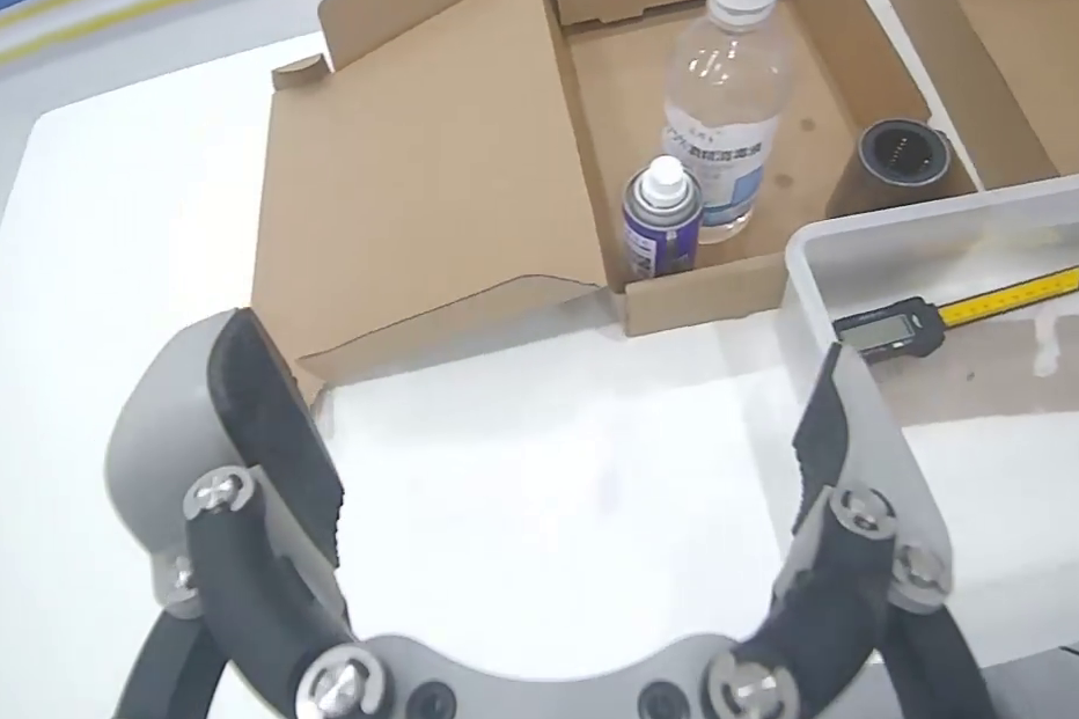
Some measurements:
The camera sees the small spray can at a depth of 287 millimetres.
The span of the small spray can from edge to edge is 41 millimetres.
